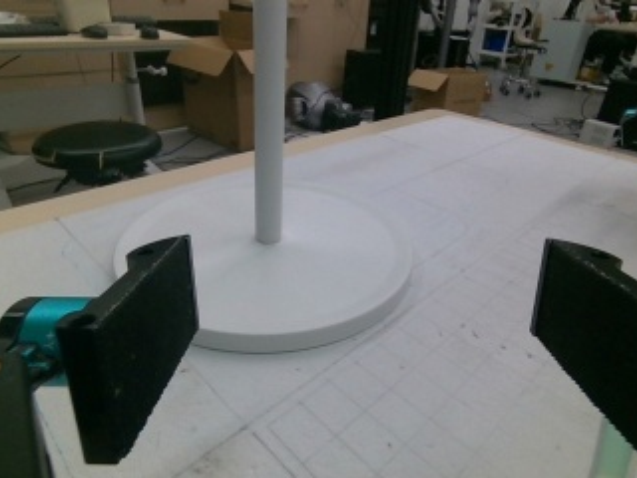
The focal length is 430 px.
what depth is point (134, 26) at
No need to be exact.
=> 1.49 m
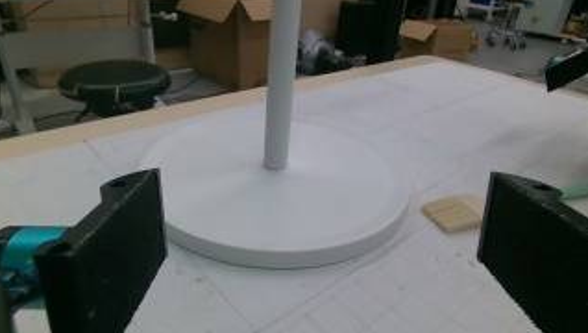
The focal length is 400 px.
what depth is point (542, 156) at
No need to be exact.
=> 0.40 m
